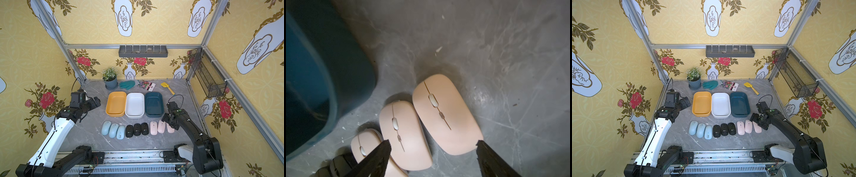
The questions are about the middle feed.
The horizontal and vertical correction to target the outermost pink mouse at (445, 114) is 1.8 centimeters right and 1.0 centimeters up.
Along the gripper's pointing direction, the outermost pink mouse at (445, 114) lies ahead of the fingertips by 3.0 centimeters.
